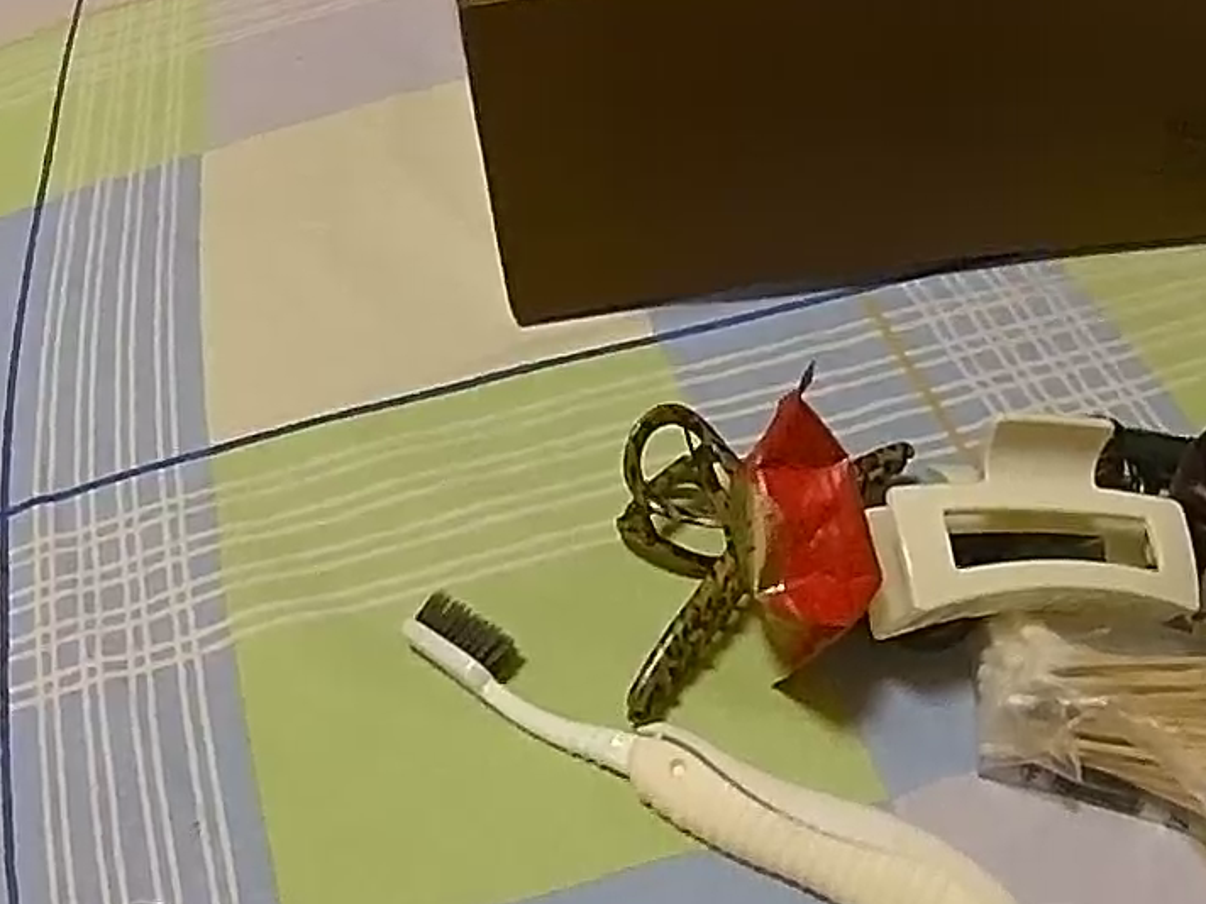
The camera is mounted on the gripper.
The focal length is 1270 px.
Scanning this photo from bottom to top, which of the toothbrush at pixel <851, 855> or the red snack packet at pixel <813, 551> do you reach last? The red snack packet.
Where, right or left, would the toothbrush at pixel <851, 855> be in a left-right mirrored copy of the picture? Left.
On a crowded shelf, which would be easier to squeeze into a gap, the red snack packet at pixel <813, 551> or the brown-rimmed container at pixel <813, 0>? The red snack packet.
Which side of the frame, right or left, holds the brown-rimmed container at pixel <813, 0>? Right.
